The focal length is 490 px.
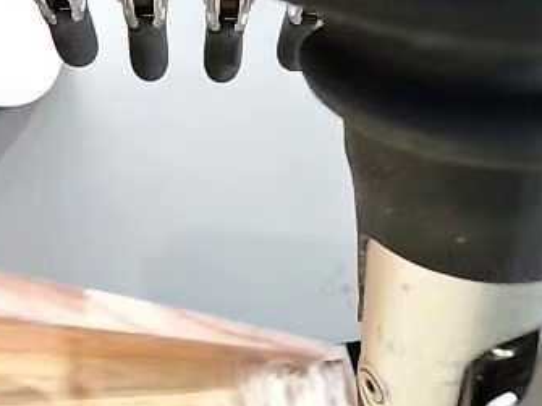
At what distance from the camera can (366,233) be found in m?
0.07

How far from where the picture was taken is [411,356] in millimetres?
82

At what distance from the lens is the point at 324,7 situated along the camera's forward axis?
0.199 feet

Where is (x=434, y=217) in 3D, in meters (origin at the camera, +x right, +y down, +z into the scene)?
(0.020, 0.002, 0.065)

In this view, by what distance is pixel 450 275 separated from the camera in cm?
7.0

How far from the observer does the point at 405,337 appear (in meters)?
0.08

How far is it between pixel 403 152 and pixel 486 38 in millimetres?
15

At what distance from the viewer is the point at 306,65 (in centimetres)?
7.3

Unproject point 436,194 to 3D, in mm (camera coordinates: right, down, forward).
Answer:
(20, -1, 63)

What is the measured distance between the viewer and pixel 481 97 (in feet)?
0.18

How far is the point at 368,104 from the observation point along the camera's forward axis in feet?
0.20

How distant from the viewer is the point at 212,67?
0.21 metres

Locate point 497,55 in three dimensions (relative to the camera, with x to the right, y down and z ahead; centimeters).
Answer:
(2.3, -1.5, 5.3)
